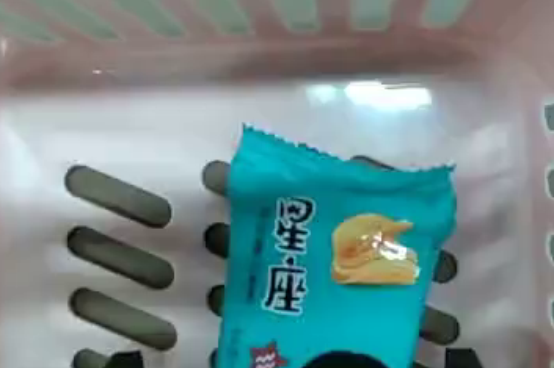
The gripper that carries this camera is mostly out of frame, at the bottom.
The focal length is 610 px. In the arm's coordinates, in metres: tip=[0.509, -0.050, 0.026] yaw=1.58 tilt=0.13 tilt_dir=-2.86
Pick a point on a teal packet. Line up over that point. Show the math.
Teal packet: pixel (336, 240)
Where the gripper would land: (299, 362)
Offset right in the picture ~ 0.010 m
Offset up in the picture ~ 0.034 m
Picture right, in the arm's axes = (cos(yaw), sin(yaw)) = (cos(1.58), sin(1.58)) = (-0.009, 1.000)
Picture up, in the arm's axes = (-sin(yaw), cos(yaw)) = (-1.000, -0.009)
Move = offset right * picture right + offset up * picture up = 0.010 * (-0.009, 1.000) + 0.034 * (-1.000, -0.009) = (-0.034, 0.010) m
Target = tip + move = (0.509, -0.050) + (-0.034, 0.010) = (0.475, -0.040) m
Length of the move = sqrt((-0.034)**2 + 0.010**2) = 0.035 m
Already lined up (within 0.02 m)? 0.035 >= 0.02, so no
